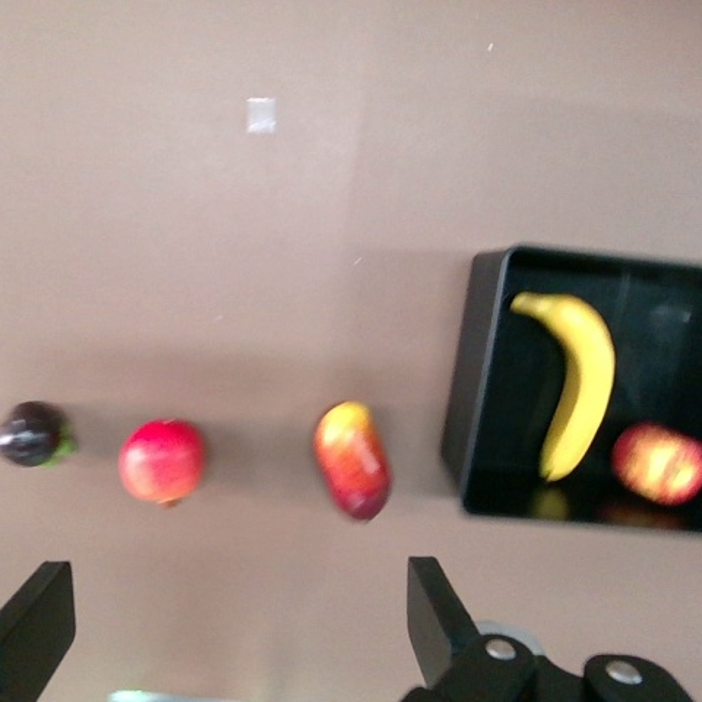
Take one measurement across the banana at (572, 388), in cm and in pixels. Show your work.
True size ≈ 15.8 cm
Endpoints: (556, 294), (584, 452)
Size in the image = √((584 − 556)² + (452 − 294)²) = 160 px
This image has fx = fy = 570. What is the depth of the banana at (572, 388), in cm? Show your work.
Depth = focal length × true size ÷ size in the image = 570 × 15.8 ÷ 160 = 56.3 cm
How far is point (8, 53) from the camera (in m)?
0.499
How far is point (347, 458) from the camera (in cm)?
54.5
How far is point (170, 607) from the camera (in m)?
0.630
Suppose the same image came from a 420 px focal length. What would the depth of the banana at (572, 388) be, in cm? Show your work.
Depth = focal length × true size ÷ size in the image = 420 × 15.8 ÷ 160 = 41.5 cm
